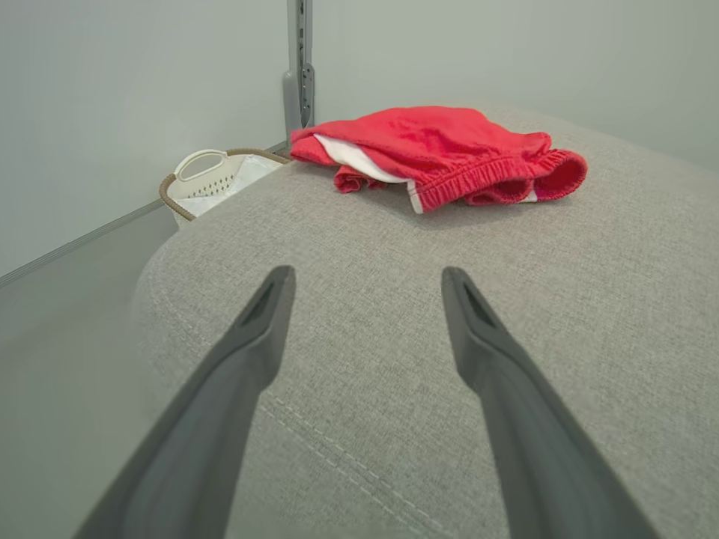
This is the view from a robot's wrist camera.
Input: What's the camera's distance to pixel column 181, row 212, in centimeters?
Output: I'd estimate 56.7 centimeters.
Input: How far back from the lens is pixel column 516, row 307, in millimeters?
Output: 212 millimeters, roughly.
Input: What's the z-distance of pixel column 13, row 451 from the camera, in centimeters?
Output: About 38.8 centimeters.
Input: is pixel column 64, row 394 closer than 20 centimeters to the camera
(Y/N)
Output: N
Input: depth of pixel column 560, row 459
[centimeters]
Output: 5.8 centimeters from the camera.
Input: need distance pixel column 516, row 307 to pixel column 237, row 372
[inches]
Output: About 7.2 inches, straight-line.
